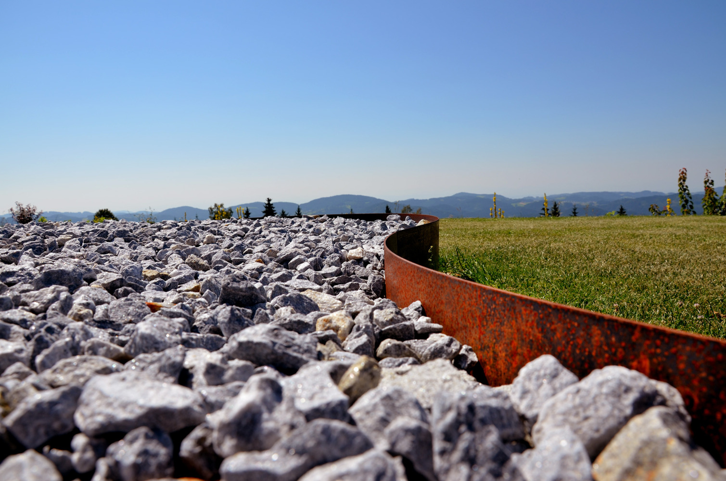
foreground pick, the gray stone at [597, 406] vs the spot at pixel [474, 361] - The gray stone at [597, 406].
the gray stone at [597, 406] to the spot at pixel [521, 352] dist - 6.6 centimeters.
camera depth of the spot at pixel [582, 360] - 33.5 centimeters.
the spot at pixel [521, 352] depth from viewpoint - 35.9 centimeters.
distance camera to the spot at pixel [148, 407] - 30.3 centimeters.
